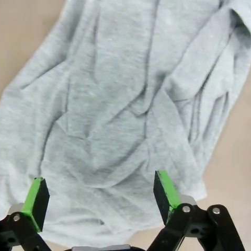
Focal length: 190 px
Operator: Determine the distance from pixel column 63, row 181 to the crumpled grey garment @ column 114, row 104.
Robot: Roughly 8.3 centimeters.
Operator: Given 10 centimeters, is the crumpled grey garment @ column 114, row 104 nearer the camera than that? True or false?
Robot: false
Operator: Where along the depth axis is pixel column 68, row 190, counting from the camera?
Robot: 16.2 centimeters, roughly.
